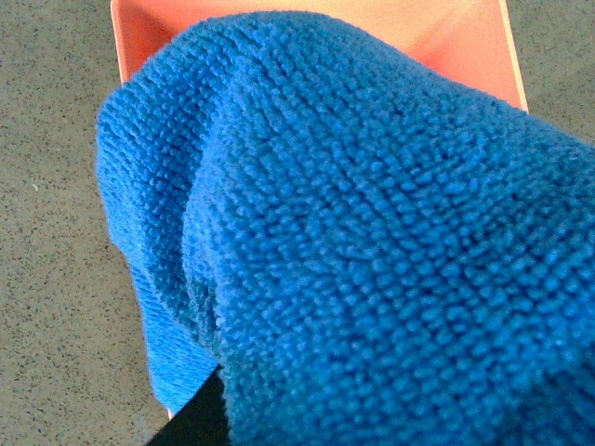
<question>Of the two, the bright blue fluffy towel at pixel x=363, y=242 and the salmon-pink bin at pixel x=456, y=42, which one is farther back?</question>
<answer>The salmon-pink bin.</answer>
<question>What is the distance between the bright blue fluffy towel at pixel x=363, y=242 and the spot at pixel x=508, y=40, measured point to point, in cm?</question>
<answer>About 24.9 centimetres.</answer>
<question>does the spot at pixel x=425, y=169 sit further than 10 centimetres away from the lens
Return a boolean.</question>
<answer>False</answer>
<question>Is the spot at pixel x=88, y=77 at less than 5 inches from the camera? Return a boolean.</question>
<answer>False</answer>
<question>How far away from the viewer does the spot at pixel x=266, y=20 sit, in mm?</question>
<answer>About 75 millimetres.</answer>
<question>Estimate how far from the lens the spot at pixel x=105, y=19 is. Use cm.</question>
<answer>About 31.3 centimetres.</answer>
